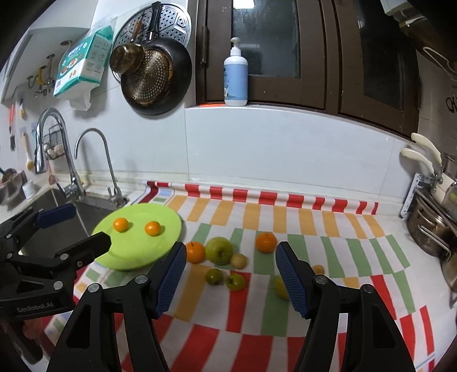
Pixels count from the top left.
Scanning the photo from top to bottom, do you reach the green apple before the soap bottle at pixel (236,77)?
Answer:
no
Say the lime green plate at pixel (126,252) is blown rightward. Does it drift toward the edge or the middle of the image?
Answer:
the middle
